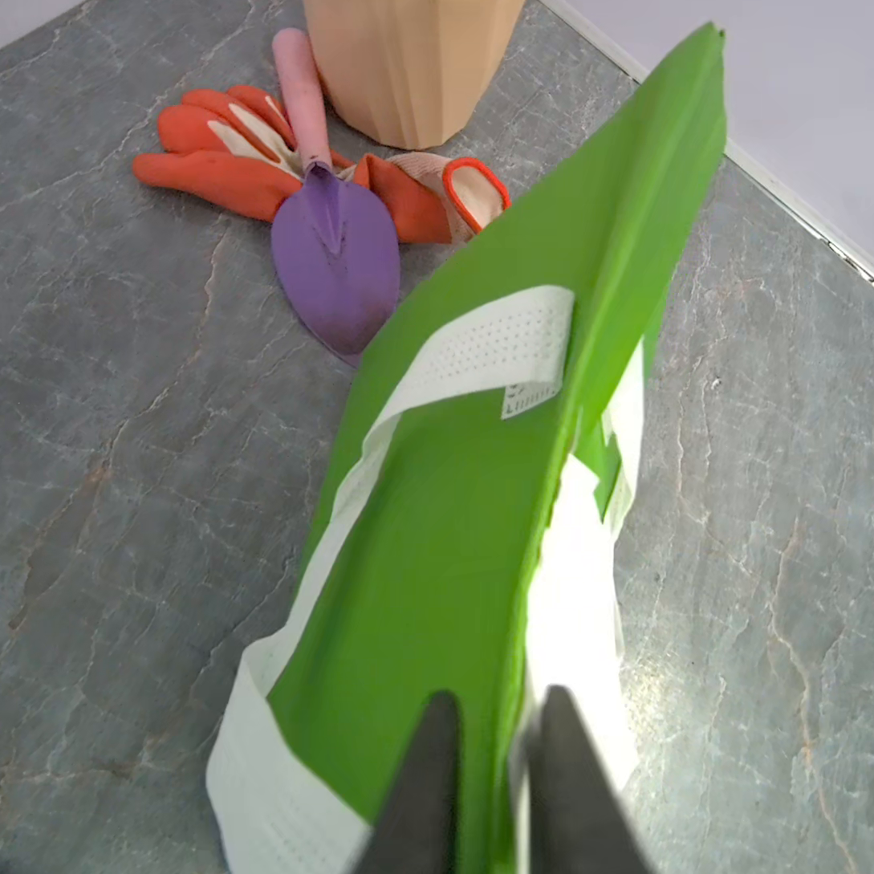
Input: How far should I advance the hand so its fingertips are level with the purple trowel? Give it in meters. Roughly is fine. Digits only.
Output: 0.26
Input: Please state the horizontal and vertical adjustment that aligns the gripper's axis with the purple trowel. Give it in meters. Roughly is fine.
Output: 0.09 left, 0.04 up
